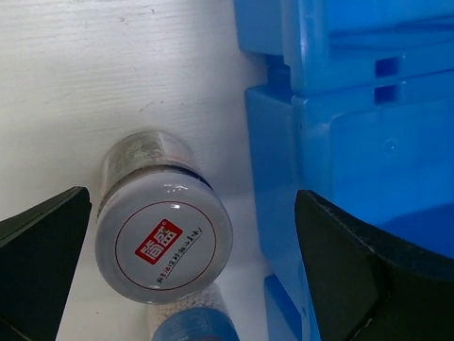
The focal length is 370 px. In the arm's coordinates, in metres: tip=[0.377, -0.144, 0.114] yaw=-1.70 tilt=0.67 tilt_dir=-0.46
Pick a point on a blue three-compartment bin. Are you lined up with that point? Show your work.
Blue three-compartment bin: pixel (378, 25)
Going straight down, the gripper lands at: (186, 191)
Offset right in the image ≈ 0.151 m
Offset up in the image ≈ 0.076 m
Image right, in the arm's axes = (cos(yaw), sin(yaw)) = (cos(-1.70), sin(-1.70)) = (-0.129, -0.992)
Image up, in the arm's axes = (-sin(yaw), cos(yaw)) = (0.992, -0.129)
Move = offset right * image right + offset up * image up = 0.151 * (-0.129, -0.992) + 0.076 * (0.992, -0.129) = (0.056, -0.160) m
Target = tip + move = (0.377, -0.144) + (0.056, -0.160) = (0.433, -0.304) m
Length of the move = sqrt(0.056^2 + (-0.160)^2) = 0.170 m
Lined up (within 0.02 m)? 0.170 >= 0.02, so no
